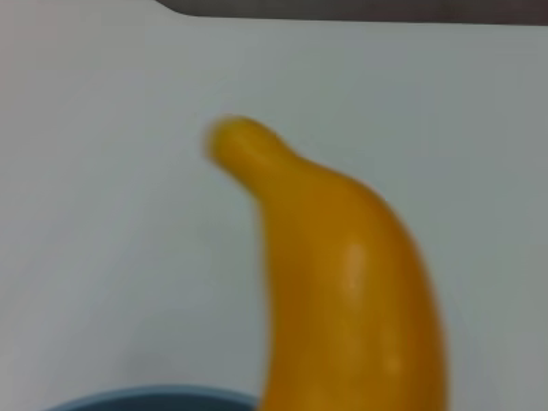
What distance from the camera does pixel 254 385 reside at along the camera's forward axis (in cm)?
29.7

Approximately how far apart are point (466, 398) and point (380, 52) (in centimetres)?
23.4

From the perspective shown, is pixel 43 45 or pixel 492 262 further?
pixel 43 45

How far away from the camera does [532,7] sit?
48.7cm

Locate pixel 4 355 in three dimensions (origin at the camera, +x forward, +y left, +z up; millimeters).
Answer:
(329, 108, -60)

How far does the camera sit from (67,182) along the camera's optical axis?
0.414m

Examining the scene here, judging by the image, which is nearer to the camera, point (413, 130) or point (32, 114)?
point (413, 130)

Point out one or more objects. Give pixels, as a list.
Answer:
- banana [342,361]

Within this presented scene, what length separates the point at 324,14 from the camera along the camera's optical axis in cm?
53.8

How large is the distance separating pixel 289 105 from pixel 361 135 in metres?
0.050

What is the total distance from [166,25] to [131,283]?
233mm

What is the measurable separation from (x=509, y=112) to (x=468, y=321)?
5.27 inches

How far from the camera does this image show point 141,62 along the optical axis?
1.636 feet

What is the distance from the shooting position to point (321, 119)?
42.1cm

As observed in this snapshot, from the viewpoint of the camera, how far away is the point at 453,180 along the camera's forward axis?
0.368m

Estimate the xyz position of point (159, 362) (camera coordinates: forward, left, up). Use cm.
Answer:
(31.3, 4.4, -6.0)

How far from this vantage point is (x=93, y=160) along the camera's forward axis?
0.426m

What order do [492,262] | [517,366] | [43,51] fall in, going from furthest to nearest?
[43,51] > [492,262] > [517,366]
